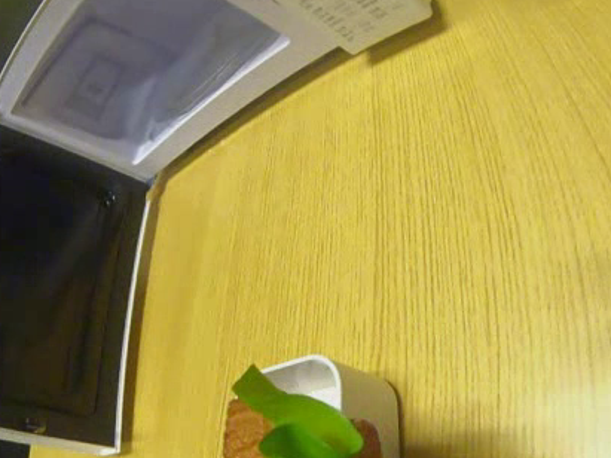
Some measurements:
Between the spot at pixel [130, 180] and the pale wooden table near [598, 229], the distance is 486 millimeters.
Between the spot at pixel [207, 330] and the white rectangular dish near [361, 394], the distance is 197 millimeters.
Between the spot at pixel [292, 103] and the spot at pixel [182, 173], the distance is 172 millimeters.
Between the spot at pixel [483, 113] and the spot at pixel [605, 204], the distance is 104 millimeters.
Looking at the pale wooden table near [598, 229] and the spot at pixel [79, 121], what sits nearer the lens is the pale wooden table near [598, 229].
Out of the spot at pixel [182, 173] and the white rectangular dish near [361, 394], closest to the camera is the white rectangular dish near [361, 394].
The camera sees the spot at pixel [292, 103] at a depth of 433 millimeters.
